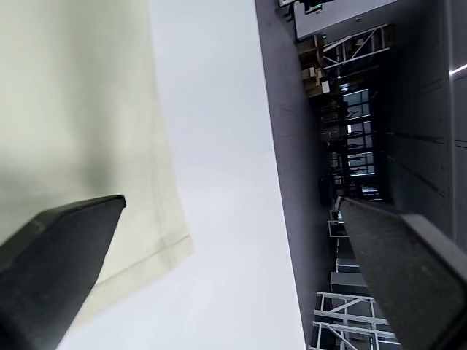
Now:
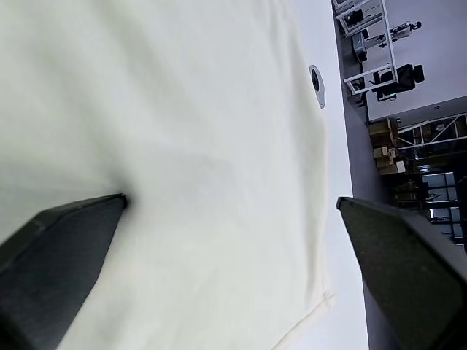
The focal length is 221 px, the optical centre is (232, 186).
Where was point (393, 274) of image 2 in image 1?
on the gripper
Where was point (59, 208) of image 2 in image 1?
on the gripper
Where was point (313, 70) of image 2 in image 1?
out of view
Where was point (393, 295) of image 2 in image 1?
on the gripper
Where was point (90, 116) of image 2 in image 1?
out of view
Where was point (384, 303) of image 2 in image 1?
on the gripper
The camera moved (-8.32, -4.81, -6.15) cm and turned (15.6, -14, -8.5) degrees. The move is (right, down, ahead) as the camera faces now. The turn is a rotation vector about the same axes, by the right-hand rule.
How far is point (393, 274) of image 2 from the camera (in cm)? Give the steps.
Match in image 1: it moves with the camera, so can't triangulate
Estimated depth ≈ 6.5 cm
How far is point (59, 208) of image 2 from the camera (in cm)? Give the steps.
Match in image 1: it moves with the camera, so can't triangulate
Estimated depth ≈ 6.1 cm
